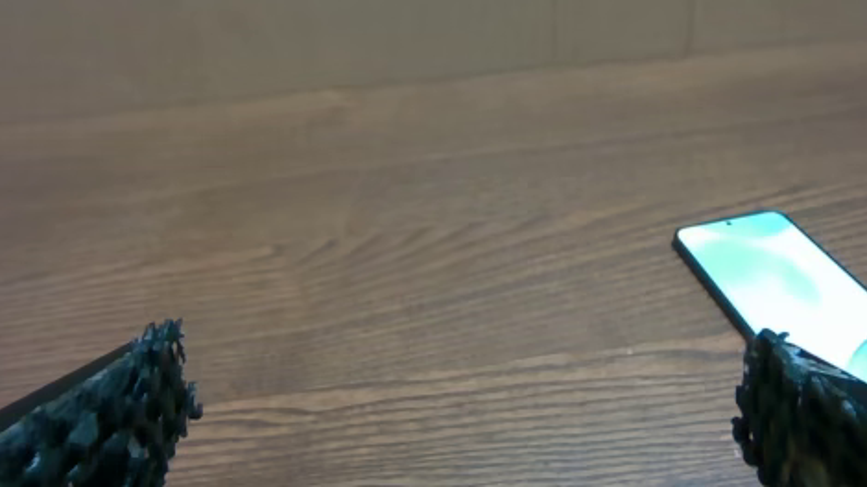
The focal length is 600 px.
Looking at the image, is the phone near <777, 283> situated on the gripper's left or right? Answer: right
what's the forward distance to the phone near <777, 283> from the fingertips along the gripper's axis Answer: 7.5 in
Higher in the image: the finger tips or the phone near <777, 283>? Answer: the phone near <777, 283>
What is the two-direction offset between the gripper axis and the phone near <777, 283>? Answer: right: 6.6 in, down: 5.2 in
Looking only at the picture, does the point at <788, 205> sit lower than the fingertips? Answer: no
